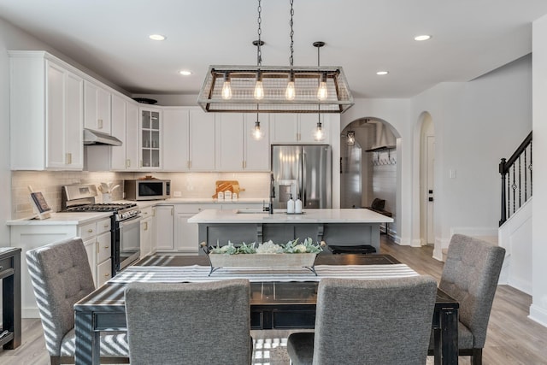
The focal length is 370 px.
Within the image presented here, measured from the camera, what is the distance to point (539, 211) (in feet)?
10.4

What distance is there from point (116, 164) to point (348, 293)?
4.33 metres

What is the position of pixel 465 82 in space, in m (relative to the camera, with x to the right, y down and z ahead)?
(2.82, -1.47, 5.42)

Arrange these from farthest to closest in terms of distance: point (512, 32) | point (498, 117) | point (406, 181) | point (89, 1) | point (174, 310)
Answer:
point (406, 181) > point (498, 117) > point (512, 32) > point (89, 1) > point (174, 310)

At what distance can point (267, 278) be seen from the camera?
1936 mm

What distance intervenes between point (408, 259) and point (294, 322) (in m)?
4.44

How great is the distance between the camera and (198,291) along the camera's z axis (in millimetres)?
1257

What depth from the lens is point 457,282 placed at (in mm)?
1986

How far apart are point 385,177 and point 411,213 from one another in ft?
4.28

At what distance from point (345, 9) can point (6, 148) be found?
10.2 feet

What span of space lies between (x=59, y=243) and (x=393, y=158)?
6309 millimetres

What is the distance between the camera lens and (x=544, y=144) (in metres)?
3.14

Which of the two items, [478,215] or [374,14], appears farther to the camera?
[478,215]

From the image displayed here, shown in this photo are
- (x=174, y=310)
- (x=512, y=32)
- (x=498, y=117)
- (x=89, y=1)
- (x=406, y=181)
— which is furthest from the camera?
(x=406, y=181)

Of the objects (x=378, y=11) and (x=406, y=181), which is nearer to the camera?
(x=378, y=11)

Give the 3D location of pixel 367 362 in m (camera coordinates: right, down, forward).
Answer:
(0.35, 0.67, 1.37)

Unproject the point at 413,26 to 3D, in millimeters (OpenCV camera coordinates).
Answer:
(1278, -1423, 3369)

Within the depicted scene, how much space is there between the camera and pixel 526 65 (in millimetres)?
5180

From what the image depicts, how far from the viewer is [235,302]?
1289mm

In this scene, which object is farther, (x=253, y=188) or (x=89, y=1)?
(x=253, y=188)

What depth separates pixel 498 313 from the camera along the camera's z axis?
337 cm

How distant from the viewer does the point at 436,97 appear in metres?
5.57

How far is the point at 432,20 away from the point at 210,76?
2145 millimetres
